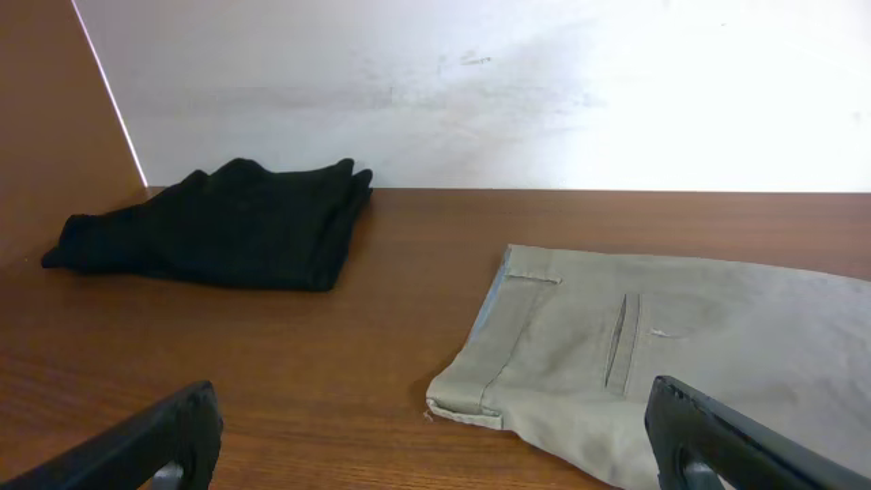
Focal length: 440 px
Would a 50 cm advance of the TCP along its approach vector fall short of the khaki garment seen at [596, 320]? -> No
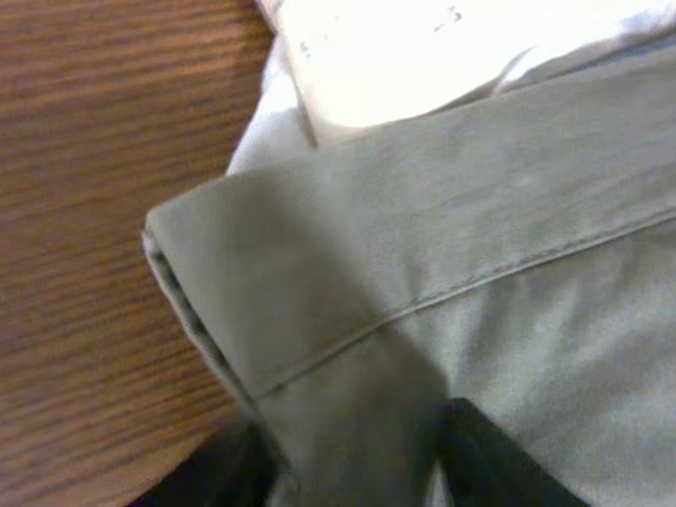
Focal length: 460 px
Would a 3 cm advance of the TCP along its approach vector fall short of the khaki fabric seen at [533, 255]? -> No
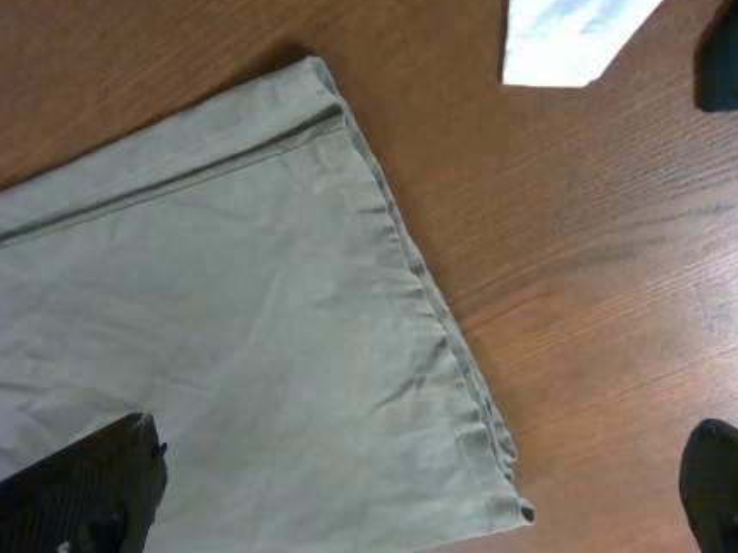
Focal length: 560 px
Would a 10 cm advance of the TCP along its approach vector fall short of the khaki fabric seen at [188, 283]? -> Yes
